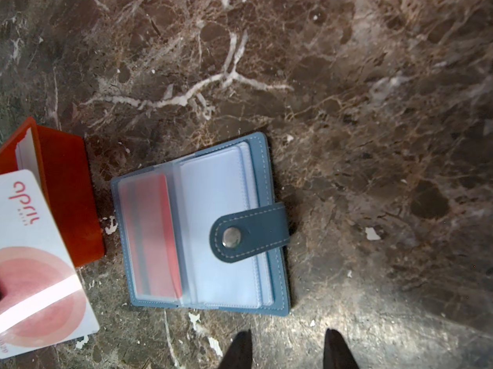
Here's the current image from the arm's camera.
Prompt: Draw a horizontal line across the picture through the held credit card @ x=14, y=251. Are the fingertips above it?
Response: No.

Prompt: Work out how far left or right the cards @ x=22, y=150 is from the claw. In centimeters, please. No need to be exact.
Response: The TCP must translate sideways to align with the cards @ x=22, y=150, by 23 cm to the left.

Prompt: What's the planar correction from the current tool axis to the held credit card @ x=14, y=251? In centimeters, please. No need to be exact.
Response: In the wrist camera view, aligning the jaws with the held credit card @ x=14, y=251 takes a move of 13 cm to the left and 1 cm up.

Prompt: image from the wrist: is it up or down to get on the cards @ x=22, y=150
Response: Seen from the hand camera, aiming at the cards @ x=22, y=150 calls for a shift up.

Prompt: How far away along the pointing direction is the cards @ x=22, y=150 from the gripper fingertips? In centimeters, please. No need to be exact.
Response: To be level with the cards @ x=22, y=150, the gripper must still advance 16 cm.

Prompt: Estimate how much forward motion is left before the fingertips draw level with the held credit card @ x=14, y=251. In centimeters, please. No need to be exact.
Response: Along where the gripper points, the separation between its tips and the held credit card @ x=14, y=251 is 4 cm.

